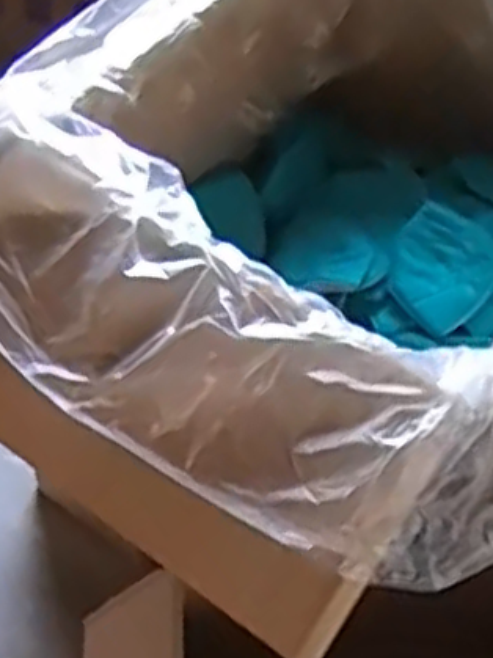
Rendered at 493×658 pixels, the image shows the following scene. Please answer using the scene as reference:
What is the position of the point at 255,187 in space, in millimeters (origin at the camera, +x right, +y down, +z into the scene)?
(10, -165, 1146)

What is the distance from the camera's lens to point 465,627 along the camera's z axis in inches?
39.42

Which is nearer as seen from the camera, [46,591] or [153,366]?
[153,366]

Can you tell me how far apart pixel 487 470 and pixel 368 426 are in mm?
80

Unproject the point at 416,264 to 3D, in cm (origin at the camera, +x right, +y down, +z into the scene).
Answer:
(17.2, -6.6, 101.9)

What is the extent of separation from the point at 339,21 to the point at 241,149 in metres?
0.192

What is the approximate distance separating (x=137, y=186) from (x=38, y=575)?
57.0 centimetres

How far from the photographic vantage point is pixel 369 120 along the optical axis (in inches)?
46.91

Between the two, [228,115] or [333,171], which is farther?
[333,171]

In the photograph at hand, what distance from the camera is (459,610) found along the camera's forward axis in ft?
3.293

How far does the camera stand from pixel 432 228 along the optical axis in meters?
1.039

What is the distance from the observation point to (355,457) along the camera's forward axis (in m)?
0.633

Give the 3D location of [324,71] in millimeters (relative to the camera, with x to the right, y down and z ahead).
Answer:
(93, -309, 1179)

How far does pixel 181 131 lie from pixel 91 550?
514 millimetres

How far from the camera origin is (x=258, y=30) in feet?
3.320

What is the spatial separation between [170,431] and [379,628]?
45.1 centimetres

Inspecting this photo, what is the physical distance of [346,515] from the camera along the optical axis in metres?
0.621

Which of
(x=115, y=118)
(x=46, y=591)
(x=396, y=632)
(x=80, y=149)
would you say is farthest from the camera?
(x=46, y=591)

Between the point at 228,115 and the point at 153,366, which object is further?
the point at 228,115

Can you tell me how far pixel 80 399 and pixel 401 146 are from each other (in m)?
0.655

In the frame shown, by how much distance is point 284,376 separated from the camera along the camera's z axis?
26.09 inches

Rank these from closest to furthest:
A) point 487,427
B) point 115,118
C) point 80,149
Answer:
point 487,427 → point 80,149 → point 115,118

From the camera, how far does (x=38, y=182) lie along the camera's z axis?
721mm
